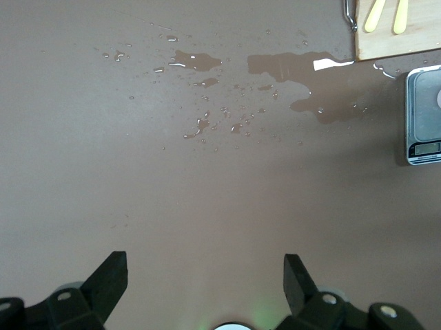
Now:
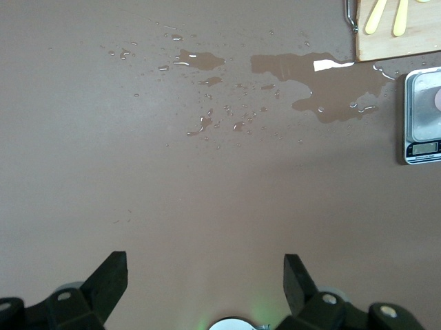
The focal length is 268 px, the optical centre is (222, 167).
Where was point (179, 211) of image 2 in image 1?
[177, 215]
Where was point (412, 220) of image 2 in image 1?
[415, 221]
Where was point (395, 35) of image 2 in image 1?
[395, 33]
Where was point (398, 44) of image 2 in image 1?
[399, 42]
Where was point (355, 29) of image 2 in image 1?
[355, 27]
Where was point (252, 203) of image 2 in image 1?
[251, 206]
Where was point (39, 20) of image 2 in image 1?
[31, 23]
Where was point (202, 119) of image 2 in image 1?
[198, 121]
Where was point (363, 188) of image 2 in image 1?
[364, 189]
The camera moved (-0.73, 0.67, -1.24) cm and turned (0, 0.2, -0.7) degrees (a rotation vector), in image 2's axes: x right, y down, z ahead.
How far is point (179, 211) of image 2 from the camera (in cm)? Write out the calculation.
Match in image 1: (177, 215)
Lens distortion: small
Without the rotation = (177, 215) rotated by (0, -0.2, 0.7) degrees = (175, 214)
Disparity in x = 175 − 179 = -4 px, too small to triangulate
Depth ≈ 64.9 cm
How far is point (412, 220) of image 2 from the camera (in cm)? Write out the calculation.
Match in image 1: (415, 221)
Lens distortion: small
Without the rotation = (415, 221) rotated by (0, -0.2, 0.7) degrees = (413, 223)
Disparity in y = 223 − 220 = 3 px, too small to triangulate
Depth ≈ 64.7 cm
